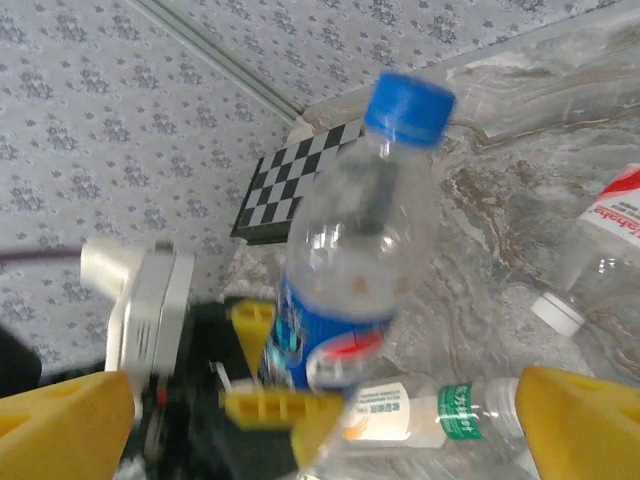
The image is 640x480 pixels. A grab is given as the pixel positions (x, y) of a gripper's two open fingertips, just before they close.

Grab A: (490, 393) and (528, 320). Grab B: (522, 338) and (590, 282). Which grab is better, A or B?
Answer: B

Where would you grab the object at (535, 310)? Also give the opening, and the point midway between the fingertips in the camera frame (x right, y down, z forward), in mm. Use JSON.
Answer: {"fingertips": [[547, 341], [588, 300]], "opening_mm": 42, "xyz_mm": [184, 60, 290]}

